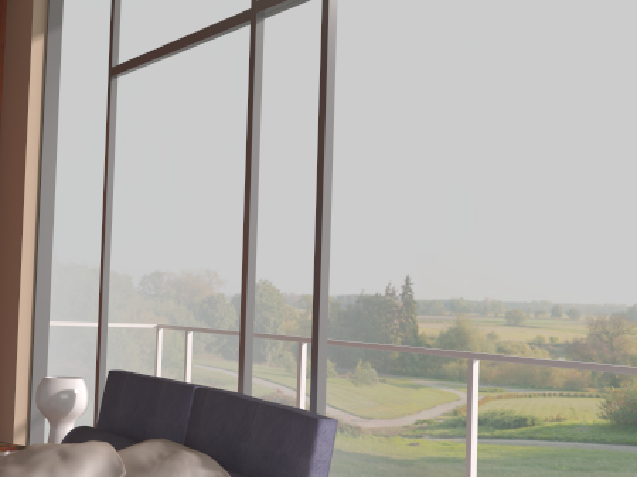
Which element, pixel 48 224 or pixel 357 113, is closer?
pixel 48 224

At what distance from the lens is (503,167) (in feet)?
77.3

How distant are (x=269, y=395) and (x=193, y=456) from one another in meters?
20.5

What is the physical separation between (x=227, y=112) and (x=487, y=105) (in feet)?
16.4

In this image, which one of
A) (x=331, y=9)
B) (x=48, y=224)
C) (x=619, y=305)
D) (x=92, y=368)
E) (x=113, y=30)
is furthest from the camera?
(x=92, y=368)

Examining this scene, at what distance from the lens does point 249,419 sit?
151 inches

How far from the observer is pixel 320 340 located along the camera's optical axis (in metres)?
4.42

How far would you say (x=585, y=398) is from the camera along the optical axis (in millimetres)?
23105

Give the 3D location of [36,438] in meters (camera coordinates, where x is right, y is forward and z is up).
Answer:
(-1.62, 7.13, -1.15)

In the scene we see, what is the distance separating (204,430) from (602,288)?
65.1ft

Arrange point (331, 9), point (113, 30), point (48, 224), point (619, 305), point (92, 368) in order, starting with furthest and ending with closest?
point (92, 368) → point (619, 305) → point (48, 224) → point (113, 30) → point (331, 9)

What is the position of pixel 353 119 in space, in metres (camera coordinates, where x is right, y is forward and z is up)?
(0.65, 24.07, 2.27)

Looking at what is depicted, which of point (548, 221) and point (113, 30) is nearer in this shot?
point (113, 30)

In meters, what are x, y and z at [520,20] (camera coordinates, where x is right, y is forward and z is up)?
(3.73, 23.65, 4.06)

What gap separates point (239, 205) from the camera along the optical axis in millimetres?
24350

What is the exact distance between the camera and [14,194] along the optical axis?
7332mm

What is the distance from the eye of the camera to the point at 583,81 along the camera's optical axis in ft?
76.8

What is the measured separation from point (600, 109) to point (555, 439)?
19.8 ft

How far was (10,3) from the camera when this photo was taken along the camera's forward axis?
765cm

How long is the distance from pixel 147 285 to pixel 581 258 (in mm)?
8228

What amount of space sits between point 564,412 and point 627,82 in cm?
608

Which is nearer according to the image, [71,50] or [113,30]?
[113,30]

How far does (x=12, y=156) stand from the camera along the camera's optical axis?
7431mm
